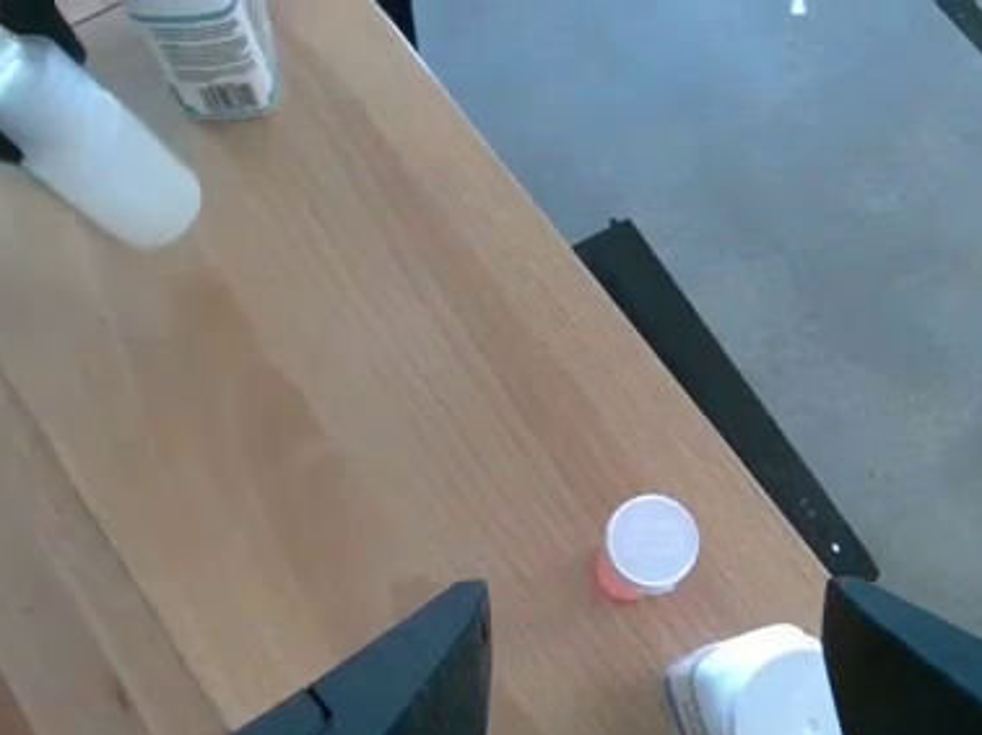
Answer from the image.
From the viewpoint of someone looking back toward the camera, is the white cap located at (653, 541) right of the white bottle located at (97, 157)? -> no
Scanning the picture right to left like Arabic text, which would you reach first, the white bottle located at (97, 157) or the white cap located at (653, 541)? -> the white cap
